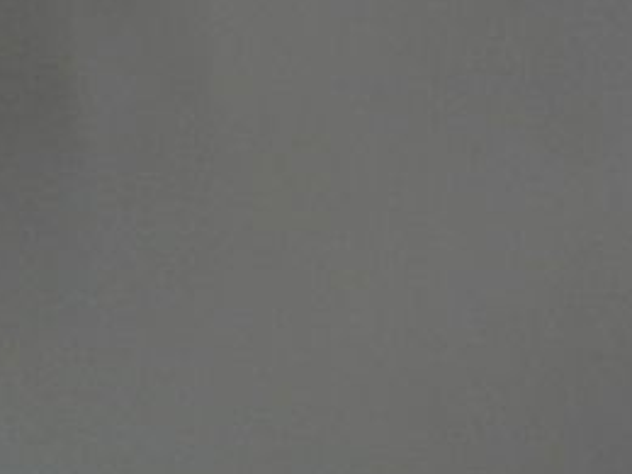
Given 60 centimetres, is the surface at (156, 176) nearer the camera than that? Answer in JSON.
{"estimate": true}

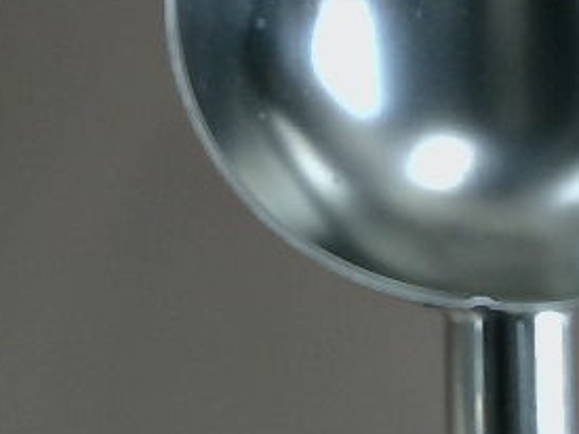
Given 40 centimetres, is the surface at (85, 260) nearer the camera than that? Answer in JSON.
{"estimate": true}

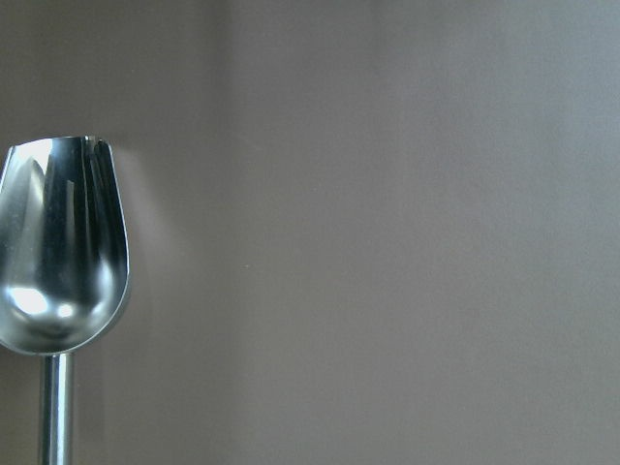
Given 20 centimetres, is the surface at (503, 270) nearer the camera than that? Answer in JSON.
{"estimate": false}

